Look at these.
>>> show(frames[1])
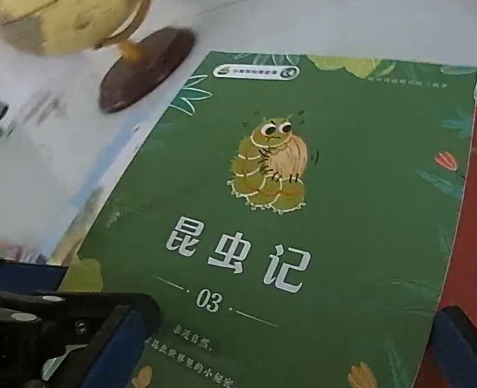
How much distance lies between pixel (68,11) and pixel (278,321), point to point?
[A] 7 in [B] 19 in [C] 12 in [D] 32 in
[C]
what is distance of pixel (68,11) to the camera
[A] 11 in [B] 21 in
[A]
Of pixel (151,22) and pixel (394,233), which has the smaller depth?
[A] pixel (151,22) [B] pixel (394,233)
[B]
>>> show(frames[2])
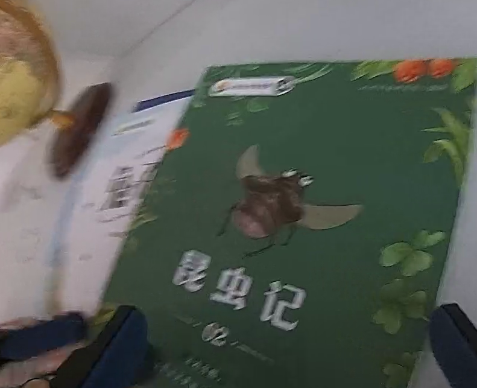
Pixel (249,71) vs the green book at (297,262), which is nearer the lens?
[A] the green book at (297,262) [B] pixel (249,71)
[A]
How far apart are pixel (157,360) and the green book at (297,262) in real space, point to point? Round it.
3 in
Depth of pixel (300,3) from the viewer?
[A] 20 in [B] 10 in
[B]
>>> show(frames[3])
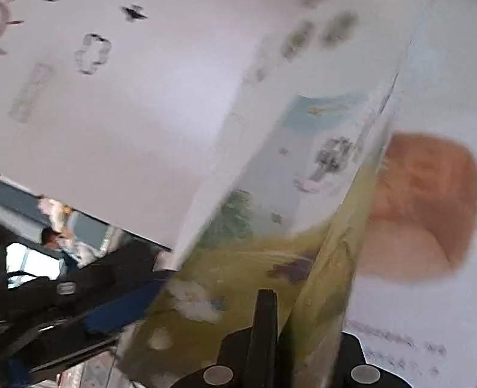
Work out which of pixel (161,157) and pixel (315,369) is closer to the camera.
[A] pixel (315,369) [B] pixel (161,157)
[A]
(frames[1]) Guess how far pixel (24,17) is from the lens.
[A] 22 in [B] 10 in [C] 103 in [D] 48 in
[B]
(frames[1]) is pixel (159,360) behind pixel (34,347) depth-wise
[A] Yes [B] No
[A]
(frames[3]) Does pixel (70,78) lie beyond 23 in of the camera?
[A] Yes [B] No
[A]
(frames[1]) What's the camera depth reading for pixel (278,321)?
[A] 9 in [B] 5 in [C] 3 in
[B]
